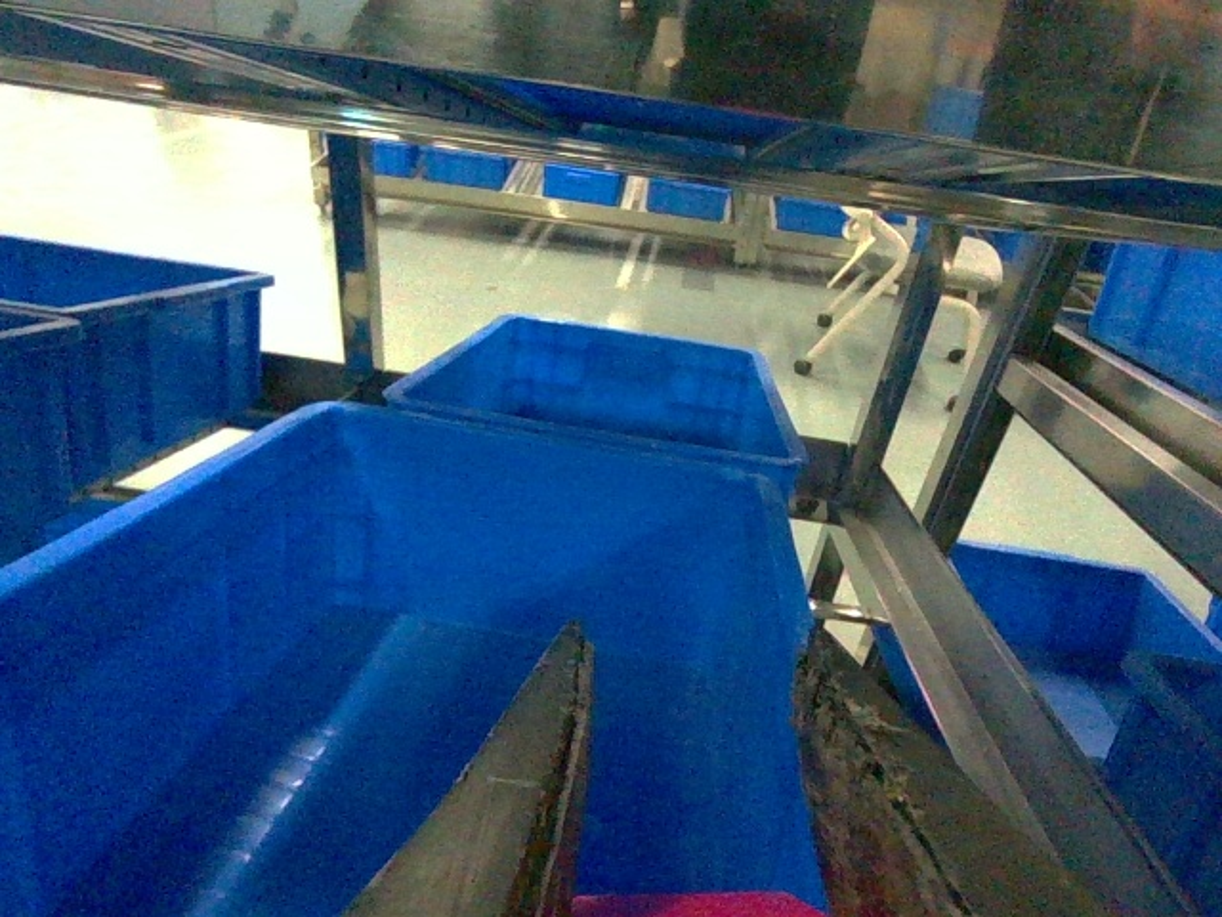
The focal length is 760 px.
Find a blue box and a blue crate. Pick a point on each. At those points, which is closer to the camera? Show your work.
Blue box: at (167, 363), depth ≈ 80.7 cm
Blue crate: at (690, 400), depth ≈ 96.9 cm
Depths: 80.7 < 96.9
Closer: blue box
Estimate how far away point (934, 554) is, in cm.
76.4
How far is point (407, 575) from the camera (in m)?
0.574
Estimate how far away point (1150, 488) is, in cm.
56.9
